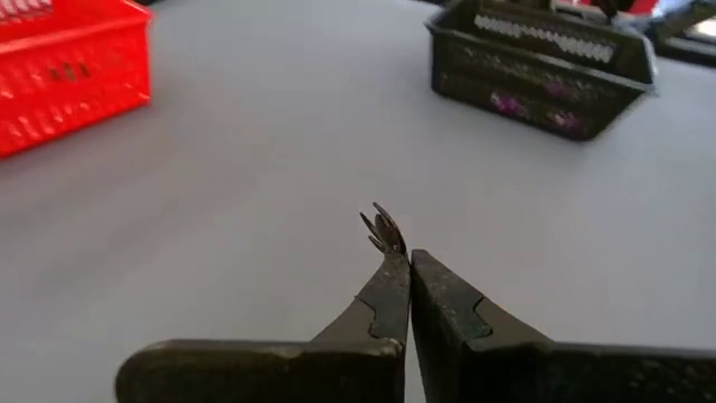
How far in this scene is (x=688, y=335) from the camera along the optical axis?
0.529 feet

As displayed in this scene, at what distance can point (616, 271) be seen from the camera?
0.183 m

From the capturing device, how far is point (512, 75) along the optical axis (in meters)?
0.250

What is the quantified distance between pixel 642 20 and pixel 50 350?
571 mm

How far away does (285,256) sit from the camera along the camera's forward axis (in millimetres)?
170

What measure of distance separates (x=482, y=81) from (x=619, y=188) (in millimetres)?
116

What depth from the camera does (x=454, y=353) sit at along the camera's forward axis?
61mm

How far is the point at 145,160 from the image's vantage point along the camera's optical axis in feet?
0.674

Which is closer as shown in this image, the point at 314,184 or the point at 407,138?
the point at 314,184

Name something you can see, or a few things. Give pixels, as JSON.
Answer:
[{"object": "tiny dark spiky trinket", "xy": [383, 228]}]

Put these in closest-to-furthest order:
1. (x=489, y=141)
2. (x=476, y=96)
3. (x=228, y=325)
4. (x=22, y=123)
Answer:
(x=228, y=325)
(x=22, y=123)
(x=489, y=141)
(x=476, y=96)

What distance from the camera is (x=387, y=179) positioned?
21.5cm

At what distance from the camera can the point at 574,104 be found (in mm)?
245

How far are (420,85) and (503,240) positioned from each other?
161 millimetres

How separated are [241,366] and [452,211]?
0.585 feet

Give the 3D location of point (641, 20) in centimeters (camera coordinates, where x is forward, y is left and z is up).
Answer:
(40.4, -31.6, 20.8)

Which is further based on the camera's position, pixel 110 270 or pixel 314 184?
pixel 314 184

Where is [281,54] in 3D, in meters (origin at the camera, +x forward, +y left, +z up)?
(0.314, 0.069, 0.131)
